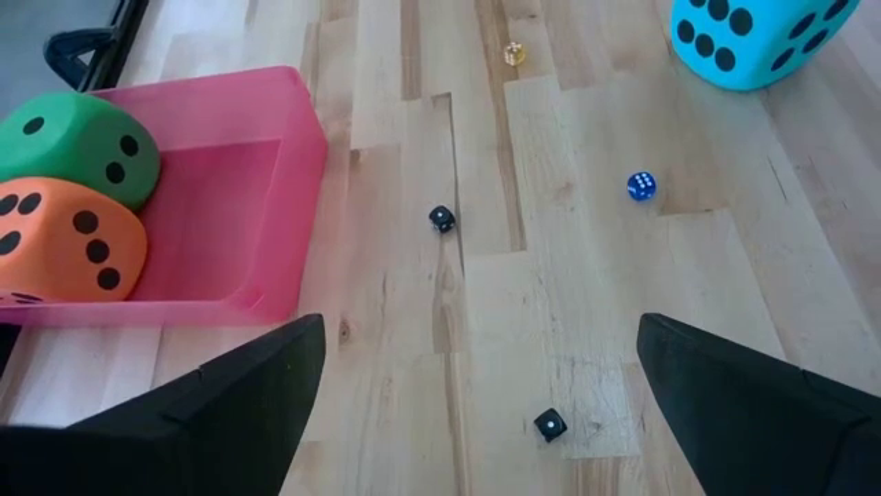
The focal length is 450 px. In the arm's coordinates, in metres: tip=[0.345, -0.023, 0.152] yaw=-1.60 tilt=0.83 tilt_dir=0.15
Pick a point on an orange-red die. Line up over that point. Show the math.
Orange-red die: pixel (72, 234)
Spot straight below the gripper: (518, 414)
Offset right in the picture ≈ -0.285 m
Offset up in the picture ≈ 0.111 m
Picture right, in the arm's axes = (cos(yaw), sin(yaw)) = (cos(-1.60), sin(-1.60)) = (-0.029, -1.000)
Picture up, in the arm's axes = (-sin(yaw), cos(yaw)) = (1.000, -0.029)
Move = offset right × picture right + offset up × picture up = -0.285 × (-0.029, -1.000) + 0.111 × (1.000, -0.029) = (0.119, 0.282) m
New position = tip + move = (0.345, -0.023) + (0.119, 0.282) = (0.464, 0.259) m
Distance to move = √(0.119² + 0.282²) = 0.306 m
Lined up before moving (within 0.02 m)? 0.306 ≥ 0.02, so no
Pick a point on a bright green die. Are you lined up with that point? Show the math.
Bright green die: pixel (72, 138)
Spot straight below the gripper: (518, 414)
Offset right in the picture ≈ -0.305 m
Offset up in the picture ≈ 0.185 m
Picture right, in the arm's axes = (cos(yaw), sin(yaw)) = (cos(-1.60), sin(-1.60)) = (-0.029, -1.000)
Picture up, in the arm's axes = (-sin(yaw), cos(yaw)) = (1.000, -0.029)
Move = offset right × picture right + offset up × picture up = -0.305 × (-0.029, -1.000) + 0.185 × (1.000, -0.029) = (0.194, 0.300) m
New position = tip + move = (0.345, -0.023) + (0.194, 0.300) = (0.539, 0.277) m
Distance to move = √(0.194² + 0.300²) = 0.357 m
Lined up (within 0.02 m)? 0.357 ≥ 0.02, so no
